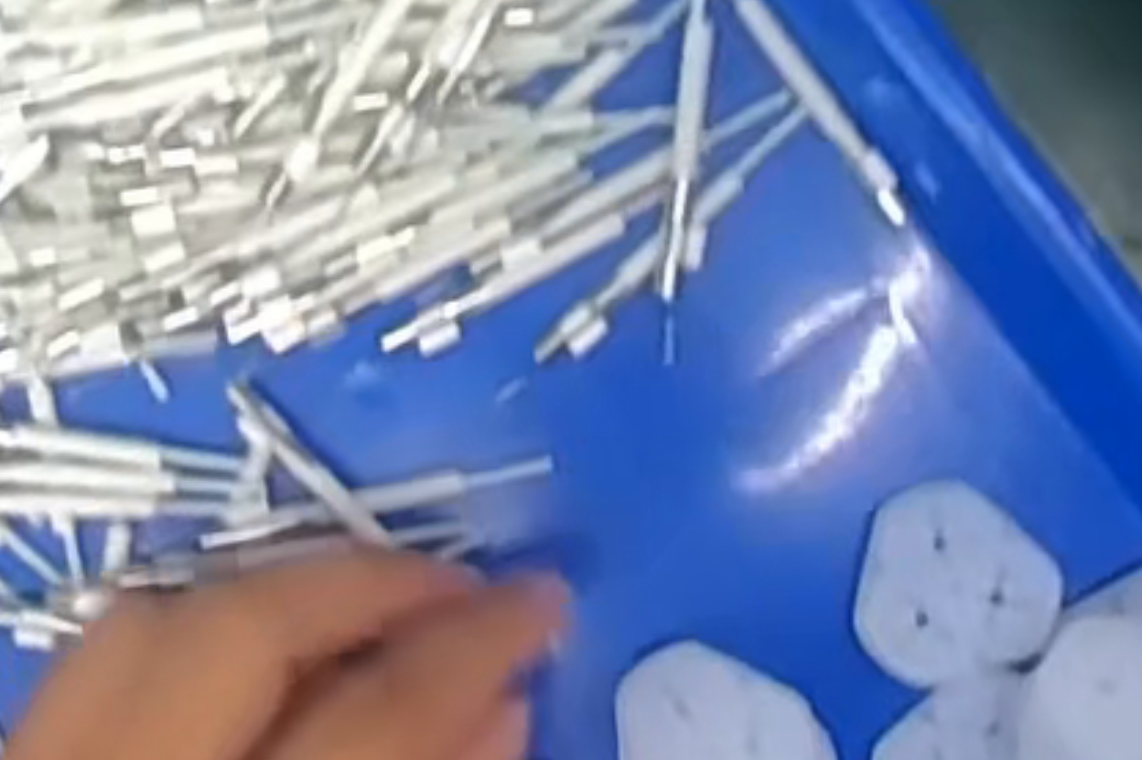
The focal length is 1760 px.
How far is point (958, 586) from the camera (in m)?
0.332
